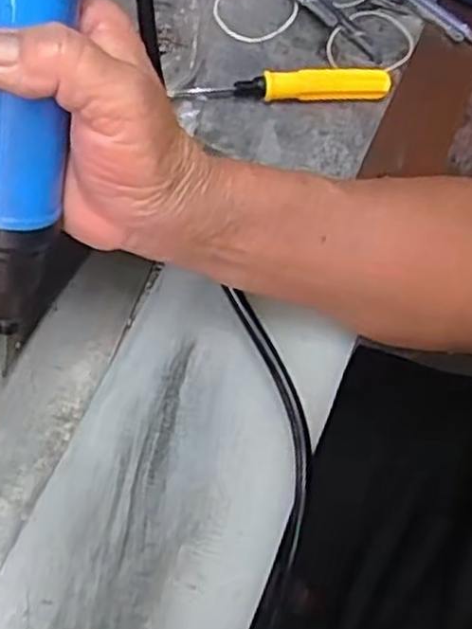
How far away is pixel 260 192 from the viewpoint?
28.0cm

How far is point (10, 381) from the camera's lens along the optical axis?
0.318 m

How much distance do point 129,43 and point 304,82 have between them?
0.506 feet

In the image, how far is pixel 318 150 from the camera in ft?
1.261

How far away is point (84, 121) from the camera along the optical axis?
0.230 m

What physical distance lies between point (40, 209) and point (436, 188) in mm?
170

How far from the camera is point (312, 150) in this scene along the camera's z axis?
1.260 ft

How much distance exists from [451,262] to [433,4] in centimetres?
19.2

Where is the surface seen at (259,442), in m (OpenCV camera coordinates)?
(0.009, 0.052, 0.320)

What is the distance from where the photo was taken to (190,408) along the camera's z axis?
32.2 centimetres

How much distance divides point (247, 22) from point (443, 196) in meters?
0.159

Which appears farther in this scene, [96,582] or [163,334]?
[163,334]

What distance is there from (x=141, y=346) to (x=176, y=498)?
65 mm

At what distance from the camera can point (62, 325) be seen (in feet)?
1.079

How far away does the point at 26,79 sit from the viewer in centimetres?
21.3

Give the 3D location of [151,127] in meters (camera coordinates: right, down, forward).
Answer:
(-0.027, -0.060, 0.234)

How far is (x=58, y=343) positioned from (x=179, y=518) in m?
0.089

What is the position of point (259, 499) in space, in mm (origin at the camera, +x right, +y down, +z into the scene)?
(9, 73, 312)

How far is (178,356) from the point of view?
328 mm
